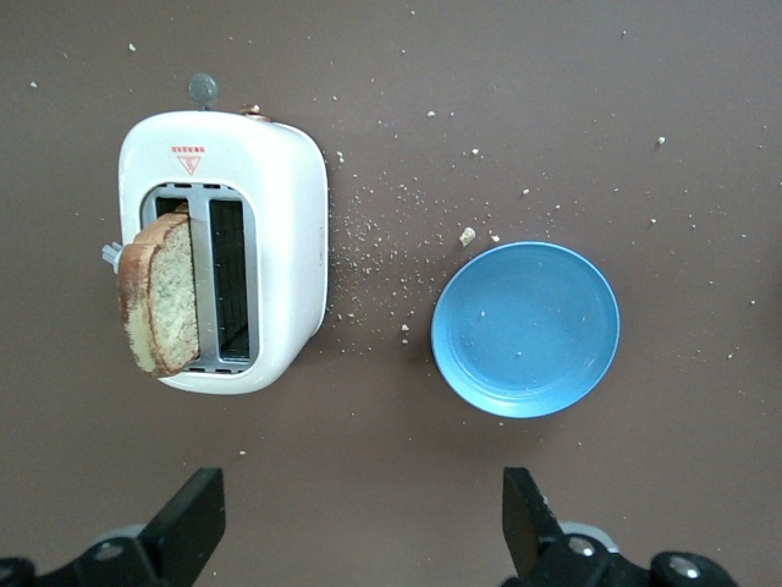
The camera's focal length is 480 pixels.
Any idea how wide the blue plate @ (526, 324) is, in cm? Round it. roughly 20 centimeters
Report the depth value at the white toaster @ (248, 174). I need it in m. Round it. The depth is 0.34 meters.
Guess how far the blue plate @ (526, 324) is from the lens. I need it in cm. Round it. I'd estimate 52 centimeters.
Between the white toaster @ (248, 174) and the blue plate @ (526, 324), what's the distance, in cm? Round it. About 33 centimeters apart.
